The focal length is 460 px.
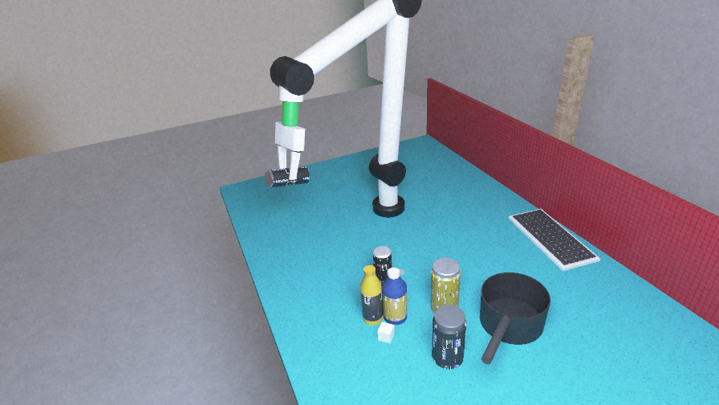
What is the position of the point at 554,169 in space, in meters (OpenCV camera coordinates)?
(0.653, -0.112, 1.549)

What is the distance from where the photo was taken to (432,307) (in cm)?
126.7

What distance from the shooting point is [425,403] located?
1.046 m

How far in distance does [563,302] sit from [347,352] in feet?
2.018

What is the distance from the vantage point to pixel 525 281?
1.252 meters

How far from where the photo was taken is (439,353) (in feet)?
3.601

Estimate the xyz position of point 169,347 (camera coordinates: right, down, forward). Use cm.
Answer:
(-100.9, 77.0, 245.5)

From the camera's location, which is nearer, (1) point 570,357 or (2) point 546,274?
(1) point 570,357

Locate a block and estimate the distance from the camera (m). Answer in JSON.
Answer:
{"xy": [386, 333], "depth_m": 1.185}

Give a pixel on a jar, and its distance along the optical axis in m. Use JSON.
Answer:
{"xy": [448, 337], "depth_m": 1.055}

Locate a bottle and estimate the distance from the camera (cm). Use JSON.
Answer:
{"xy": [394, 298], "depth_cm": 119.8}

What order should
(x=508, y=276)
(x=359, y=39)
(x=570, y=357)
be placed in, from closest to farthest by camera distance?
1. (x=570, y=357)
2. (x=508, y=276)
3. (x=359, y=39)

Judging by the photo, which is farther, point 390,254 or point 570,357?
point 390,254

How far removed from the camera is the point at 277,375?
2.258 m

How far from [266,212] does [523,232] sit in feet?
3.088

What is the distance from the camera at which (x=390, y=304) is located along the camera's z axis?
47.80 inches

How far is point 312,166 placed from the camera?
2.076 meters

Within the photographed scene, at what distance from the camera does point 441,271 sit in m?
1.194

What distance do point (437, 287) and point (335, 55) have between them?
2.335 feet

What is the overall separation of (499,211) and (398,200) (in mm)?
368
